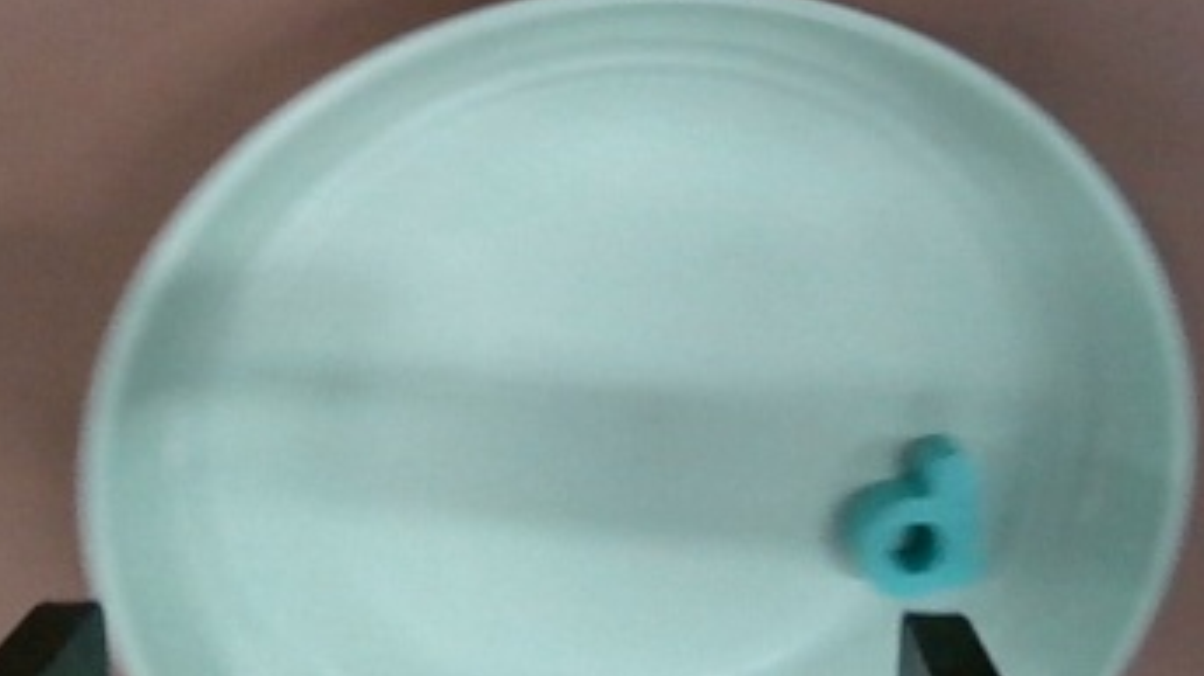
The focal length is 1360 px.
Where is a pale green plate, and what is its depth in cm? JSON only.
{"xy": [512, 362], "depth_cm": 25.6}
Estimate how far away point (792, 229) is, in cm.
25.2
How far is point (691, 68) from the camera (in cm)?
23.6
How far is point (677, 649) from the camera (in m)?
0.280
